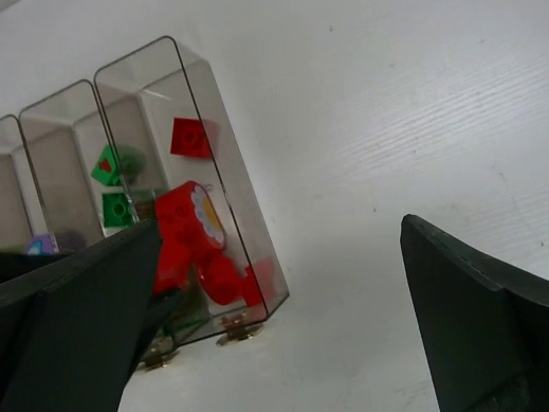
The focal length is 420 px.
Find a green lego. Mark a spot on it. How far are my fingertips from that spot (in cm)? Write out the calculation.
Where the fingertips would meet: at (279, 226), depth ≈ 14.9 cm
Green lego: at (107, 172), depth ≈ 35.8 cm
Forward = object depth - fingertip depth = 35.8 - 14.9 = 20.9 cm
Right of the fingertips ≈ -15.5 cm
Down from the fingertips ≈ -1.9 cm
Distance = sqrt(forward^2 + right^2 + down^2) = sqrt(20.9^2 + (-15.5)^2 + (-1.9)^2) = 26.1 cm
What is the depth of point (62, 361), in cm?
8.7
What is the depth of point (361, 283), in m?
0.34
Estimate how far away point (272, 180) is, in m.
0.36
